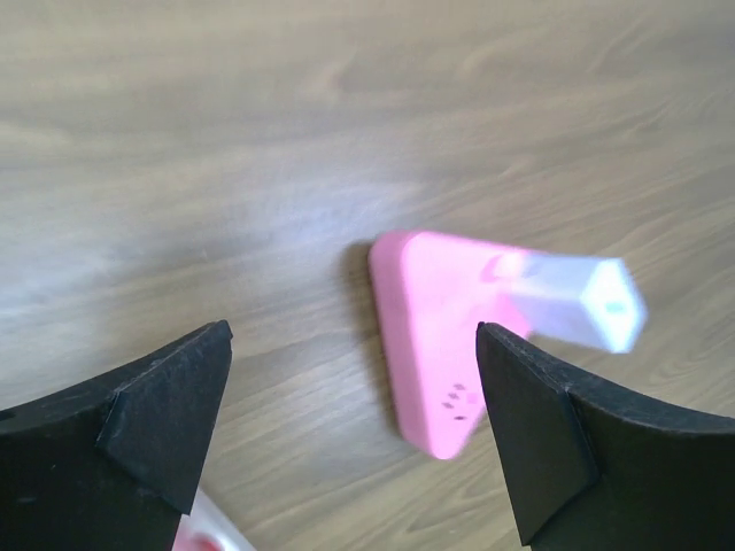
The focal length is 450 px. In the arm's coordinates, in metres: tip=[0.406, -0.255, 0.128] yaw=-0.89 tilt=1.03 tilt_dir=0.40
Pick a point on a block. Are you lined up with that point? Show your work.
Block: at (442, 332)
Where the gripper would land if lowered vertically: (277, 325)
Offset right in the picture: about 0.081 m
Offset up in the picture: about -0.004 m
Picture right, in the arm's axes = (cos(yaw), sin(yaw)) = (cos(-0.89), sin(-0.89)) = (0.629, -0.777)
Picture up, in the arm's axes = (-sin(yaw), cos(yaw)) = (0.777, 0.629)
Move = offset right * picture right + offset up * picture up = 0.081 * (0.629, -0.777) + (-0.004) * (0.777, 0.629) = (0.048, -0.065) m
Goal = tip + move = (0.406, -0.255) + (0.048, -0.065) = (0.454, -0.320) m
Distance to move = sqrt(0.048^2 + (-0.065)^2) = 0.081 m
Lined up (within 0.02 m)? 0.081 >= 0.02, so no
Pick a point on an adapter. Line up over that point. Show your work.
Adapter: at (580, 301)
Where the gripper would land if lowered vertically: (277, 325)
Offset right in the picture: about 0.138 m
Offset up in the picture: about 0.012 m
Picture right, in the arm's axes = (cos(yaw), sin(yaw)) = (cos(-0.89), sin(-0.89)) = (0.629, -0.777)
Picture up, in the arm's axes = (-sin(yaw), cos(yaw)) = (0.777, 0.629)
Move = offset right * picture right + offset up * picture up = 0.138 * (0.629, -0.777) + 0.012 * (0.777, 0.629) = (0.096, -0.100) m
Goal = tip + move = (0.406, -0.255) + (0.096, -0.100) = (0.502, -0.355) m
Distance to move = sqrt(0.096^2 + (-0.100)^2) = 0.139 m
Lined up to begin with (within 0.02 m)? 0.139 >= 0.02, so no
